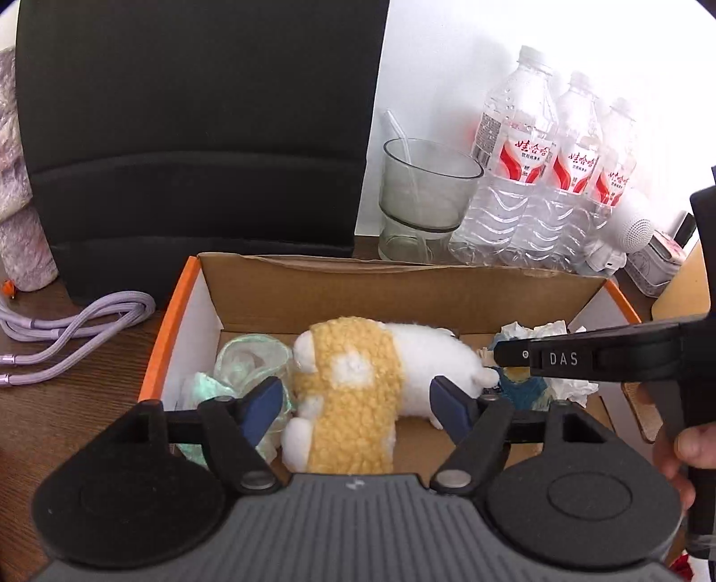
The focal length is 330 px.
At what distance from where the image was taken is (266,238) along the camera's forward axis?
0.693 feet

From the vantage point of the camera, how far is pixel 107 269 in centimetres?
21.0

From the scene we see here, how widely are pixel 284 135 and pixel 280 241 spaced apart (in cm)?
7.2

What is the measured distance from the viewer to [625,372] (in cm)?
9.9

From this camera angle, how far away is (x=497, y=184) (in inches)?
10.24

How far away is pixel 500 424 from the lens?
0.268 feet

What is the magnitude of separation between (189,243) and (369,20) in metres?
0.177

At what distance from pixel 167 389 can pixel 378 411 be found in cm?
10.1

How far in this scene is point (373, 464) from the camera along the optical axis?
5.59 inches

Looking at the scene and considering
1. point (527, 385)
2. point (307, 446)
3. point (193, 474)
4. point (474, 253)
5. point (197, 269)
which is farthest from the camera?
point (474, 253)

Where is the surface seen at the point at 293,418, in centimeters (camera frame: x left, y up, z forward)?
(2.9, -5.4, 14.4)

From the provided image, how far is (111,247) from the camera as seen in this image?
0.199 m

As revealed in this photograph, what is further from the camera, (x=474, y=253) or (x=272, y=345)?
(x=474, y=253)

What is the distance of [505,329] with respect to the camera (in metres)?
0.250

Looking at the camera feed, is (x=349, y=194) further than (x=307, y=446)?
Yes

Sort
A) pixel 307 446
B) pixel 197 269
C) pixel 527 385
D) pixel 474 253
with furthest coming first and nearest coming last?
pixel 474 253
pixel 527 385
pixel 197 269
pixel 307 446

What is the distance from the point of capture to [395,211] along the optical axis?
0.269 m

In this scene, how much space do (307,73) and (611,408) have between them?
0.325m

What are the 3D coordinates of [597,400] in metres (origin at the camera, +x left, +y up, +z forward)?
(-0.207, -0.087, 0.224)

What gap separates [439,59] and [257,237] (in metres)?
0.213

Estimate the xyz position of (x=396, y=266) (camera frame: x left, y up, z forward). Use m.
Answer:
(-0.025, 0.021, 0.204)

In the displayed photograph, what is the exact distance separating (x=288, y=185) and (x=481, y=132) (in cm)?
18.5

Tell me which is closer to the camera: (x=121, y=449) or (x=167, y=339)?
(x=121, y=449)
